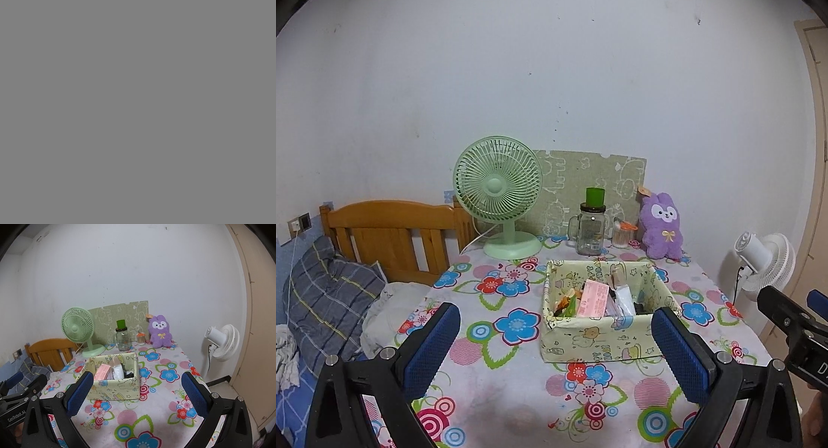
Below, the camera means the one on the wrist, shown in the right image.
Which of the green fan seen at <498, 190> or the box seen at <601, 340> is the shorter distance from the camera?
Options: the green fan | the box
the box
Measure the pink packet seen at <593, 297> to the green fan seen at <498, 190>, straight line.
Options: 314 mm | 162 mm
314 mm
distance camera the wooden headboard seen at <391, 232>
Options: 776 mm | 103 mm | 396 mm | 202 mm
776 mm
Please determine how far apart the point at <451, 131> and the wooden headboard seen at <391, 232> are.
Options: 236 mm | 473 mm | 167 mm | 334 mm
473 mm
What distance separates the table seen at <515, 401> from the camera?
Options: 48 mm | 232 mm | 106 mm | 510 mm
232 mm
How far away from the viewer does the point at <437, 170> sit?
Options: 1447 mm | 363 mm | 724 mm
724 mm
